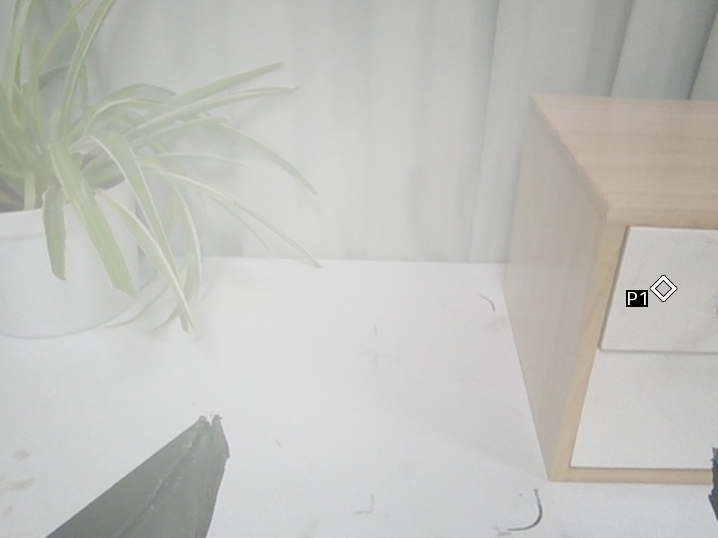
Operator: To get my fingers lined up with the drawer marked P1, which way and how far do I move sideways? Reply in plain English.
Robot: Centering the tool tip on the drawer marked P1 calls for a sideways translation of 13.5 cm right.
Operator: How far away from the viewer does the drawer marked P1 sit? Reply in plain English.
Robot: The drawer marked P1 appears at a camera distance of 33.8 cm.
